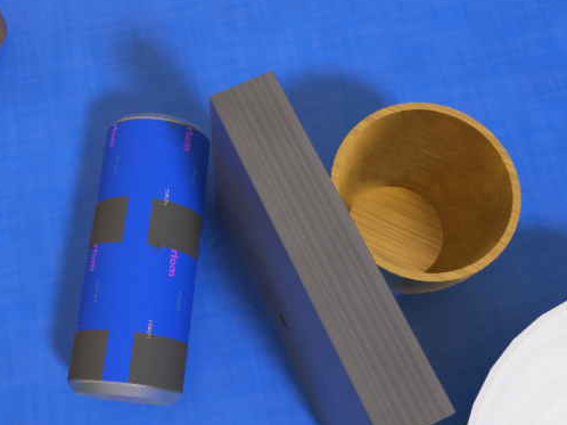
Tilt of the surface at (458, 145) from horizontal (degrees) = 85°
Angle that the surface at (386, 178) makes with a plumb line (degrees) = 23°
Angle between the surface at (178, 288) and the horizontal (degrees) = 51°
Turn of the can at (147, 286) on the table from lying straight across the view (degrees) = 86°
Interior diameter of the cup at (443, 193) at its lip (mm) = 77 mm
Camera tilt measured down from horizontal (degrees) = 72°
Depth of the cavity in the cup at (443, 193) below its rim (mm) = 69 mm
